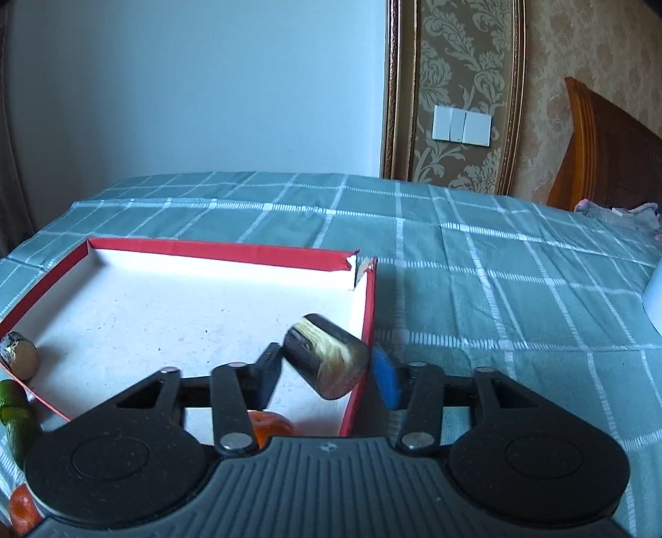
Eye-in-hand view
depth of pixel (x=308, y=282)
26.4 cm.

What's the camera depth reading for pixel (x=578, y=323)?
22.8 cm.

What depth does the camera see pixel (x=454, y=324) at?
23.4 cm.

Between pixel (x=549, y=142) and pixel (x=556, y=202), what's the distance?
20.4 cm.

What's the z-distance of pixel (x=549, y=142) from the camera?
74.9 cm.

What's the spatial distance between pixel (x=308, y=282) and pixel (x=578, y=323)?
26.9 cm.

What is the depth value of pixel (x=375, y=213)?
40.8 cm.

